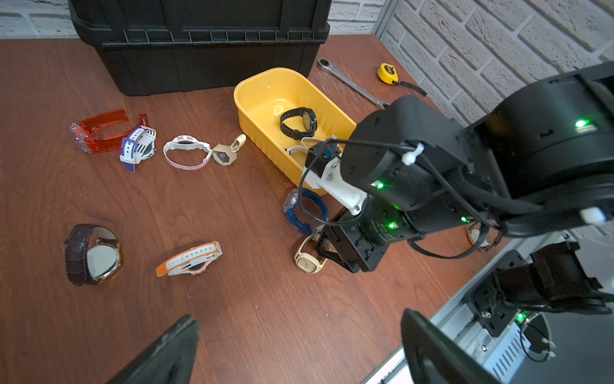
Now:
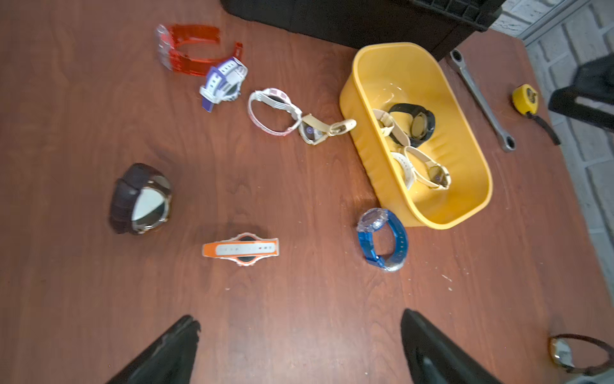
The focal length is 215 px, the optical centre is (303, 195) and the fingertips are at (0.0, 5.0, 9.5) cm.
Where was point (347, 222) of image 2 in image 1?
[275, 210]
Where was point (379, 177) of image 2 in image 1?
[285, 167]
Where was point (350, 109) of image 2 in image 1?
[247, 129]
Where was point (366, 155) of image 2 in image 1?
[271, 156]
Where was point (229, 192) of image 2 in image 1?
[169, 224]
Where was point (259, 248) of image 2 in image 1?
[200, 251]
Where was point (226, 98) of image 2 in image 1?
[145, 157]
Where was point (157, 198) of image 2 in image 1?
[109, 251]
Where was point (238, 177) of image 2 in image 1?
[173, 211]
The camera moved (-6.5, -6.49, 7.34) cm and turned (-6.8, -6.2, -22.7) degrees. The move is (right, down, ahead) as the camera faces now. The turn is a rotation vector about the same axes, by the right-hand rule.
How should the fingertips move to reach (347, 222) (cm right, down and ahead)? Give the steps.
Match in image 1: (275, 210)
Lens distortion: small
Corrected for the turn = (275, 210) rotated by (6.8, 6.2, 22.7) degrees = (299, 178)
Disparity in x = 299 - 347 = -48 px
Pixels from centre = 299 - 303 = -4 px
Depth = (focal length * move right - pixels from centre * move ahead) / disparity = (215 * (-6.5) - (-4) * 7.34) / (-48) = (-1397.5 - (-29.36)) / (-48) = -1368.14 / (-48) = 28.5 cm
Right of the camera: about 5.8 cm
Down from the camera: about 3.3 cm
Offset = (right, down, depth) - fingertips = (5.8, 3.3, 28.5) - (0.0, 5.0, 9.5) = (5.8, -1.7, 19.0) cm
Would closing now pinch that exact spot? no
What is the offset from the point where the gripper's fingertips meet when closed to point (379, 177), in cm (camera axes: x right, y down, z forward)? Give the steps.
Match in image 1: (285, 167)
Lens distortion: small
Corrected for the turn = (285, 167) rotated by (6.8, 6.2, 22.7) degrees = (325, 141)
Disparity in x = 325 - 379 = -54 px
Pixels from centre = 325 - 303 = 22 px
Depth = (focal length * move right - pixels from centre * move ahead) / disparity = (215 * (-6.5) - 22 * 7.34) / (-54) = (-1397.5 - 161.48) / (-54) = -1558.98 / (-54) = 28.9 cm
Right of the camera = (x - centre x) * depth / focal length = (379 - 303) * 28.9 / 215 = 10.2 cm
Down from the camera = (y - centre y) * depth / focal length = (177 - 195) * 28.9 / 215 = -2.4 cm
Offset = (right, down, depth) - fingertips = (10.2, -2.4, 28.9) - (0.0, 5.0, 9.5) = (10.2, -7.4, 19.4) cm
Would closing now pinch that exact spot? no
